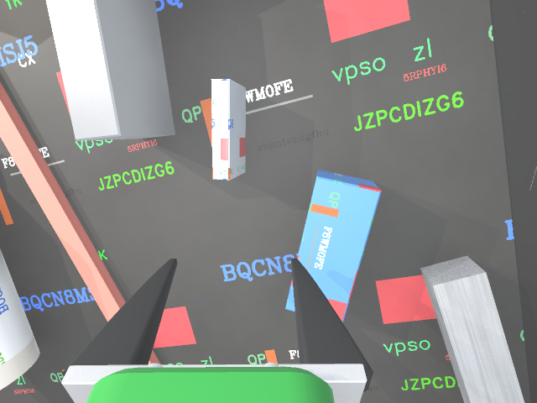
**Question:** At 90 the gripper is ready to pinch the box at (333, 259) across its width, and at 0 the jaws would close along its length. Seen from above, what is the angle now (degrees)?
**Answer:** 79 degrees

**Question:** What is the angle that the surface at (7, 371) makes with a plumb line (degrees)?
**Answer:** 10 degrees

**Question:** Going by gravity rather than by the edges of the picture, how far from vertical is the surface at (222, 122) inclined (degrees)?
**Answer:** 90 degrees

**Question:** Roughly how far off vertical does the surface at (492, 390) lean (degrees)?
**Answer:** 90 degrees

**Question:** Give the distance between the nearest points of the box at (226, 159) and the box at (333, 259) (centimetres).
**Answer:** 4.4cm

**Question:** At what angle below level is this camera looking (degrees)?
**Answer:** 74 degrees

